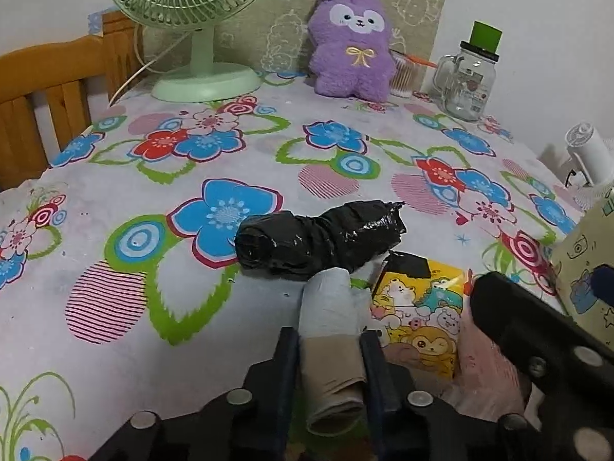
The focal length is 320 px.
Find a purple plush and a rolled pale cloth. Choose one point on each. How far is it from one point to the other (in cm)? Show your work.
Purple plush: at (352, 46), depth ~ 39.8 cm
Rolled pale cloth: at (328, 303), depth ~ 13.1 cm
Difference in the image plane ~ 33.5 cm
Depth difference = 39.8 - 13.1 = 26.7 cm
Total distance = sqrt(difference in the image plane**2 + depth difference**2) = sqrt(33.5**2 + 26.7**2) = 42.8 cm
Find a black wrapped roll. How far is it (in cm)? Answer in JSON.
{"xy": [318, 237], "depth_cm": 17.1}
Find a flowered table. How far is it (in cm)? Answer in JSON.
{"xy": [126, 350], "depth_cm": 13.7}
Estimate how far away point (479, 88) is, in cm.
44.4
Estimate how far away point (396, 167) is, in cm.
30.4
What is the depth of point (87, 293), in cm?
15.1
